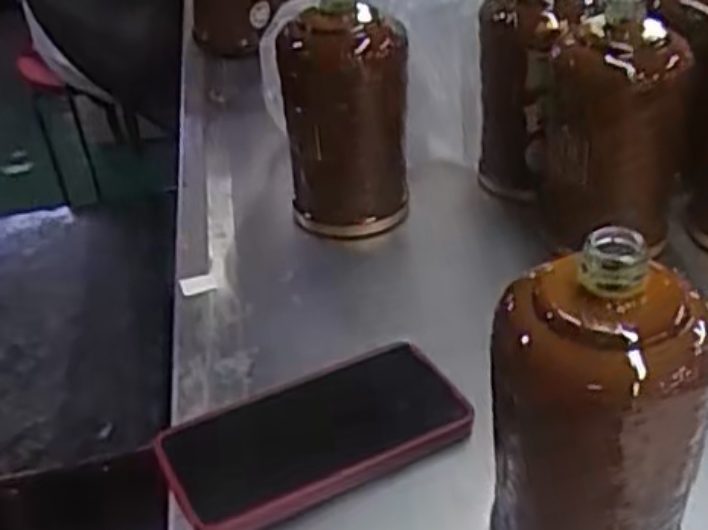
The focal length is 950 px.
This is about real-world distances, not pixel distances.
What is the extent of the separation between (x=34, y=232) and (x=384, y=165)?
950mm

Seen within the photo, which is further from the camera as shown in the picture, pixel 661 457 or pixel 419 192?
pixel 419 192

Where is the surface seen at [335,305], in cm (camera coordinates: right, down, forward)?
(-1.3, 2.9, 67.5)

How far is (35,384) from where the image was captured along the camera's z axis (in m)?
1.21

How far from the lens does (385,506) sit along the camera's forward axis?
0.50m

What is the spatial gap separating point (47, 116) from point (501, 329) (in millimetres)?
1941

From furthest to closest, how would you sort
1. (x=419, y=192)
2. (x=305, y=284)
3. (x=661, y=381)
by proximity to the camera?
(x=419, y=192), (x=305, y=284), (x=661, y=381)

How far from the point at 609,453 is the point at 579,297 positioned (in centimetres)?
6.4

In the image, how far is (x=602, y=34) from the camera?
2.078ft

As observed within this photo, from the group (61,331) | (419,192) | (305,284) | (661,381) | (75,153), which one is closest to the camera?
(661,381)

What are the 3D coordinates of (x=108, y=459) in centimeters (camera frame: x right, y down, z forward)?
(-28.8, 22.8, 112.0)

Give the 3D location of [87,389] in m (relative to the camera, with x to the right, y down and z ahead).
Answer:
(-0.332, 0.154, 1.187)

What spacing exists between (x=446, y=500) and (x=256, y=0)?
65.3 centimetres

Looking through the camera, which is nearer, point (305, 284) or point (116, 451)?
point (305, 284)

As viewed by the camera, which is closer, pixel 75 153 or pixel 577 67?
pixel 577 67

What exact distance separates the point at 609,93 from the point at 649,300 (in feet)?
0.86

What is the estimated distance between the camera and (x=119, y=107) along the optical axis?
1619 mm

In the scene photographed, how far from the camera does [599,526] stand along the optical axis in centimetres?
40.2

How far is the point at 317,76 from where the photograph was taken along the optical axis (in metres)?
0.65

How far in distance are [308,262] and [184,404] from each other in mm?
162

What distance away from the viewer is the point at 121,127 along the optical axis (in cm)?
162.6

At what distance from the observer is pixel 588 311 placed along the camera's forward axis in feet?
1.26

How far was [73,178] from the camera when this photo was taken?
2.20m
